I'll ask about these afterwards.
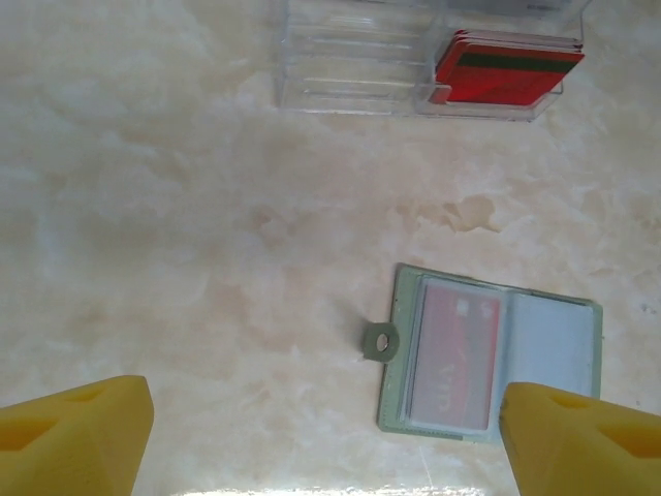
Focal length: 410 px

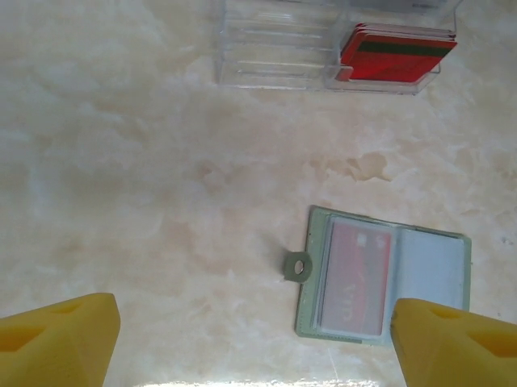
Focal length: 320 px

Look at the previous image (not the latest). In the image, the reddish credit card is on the right.
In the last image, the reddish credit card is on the right.
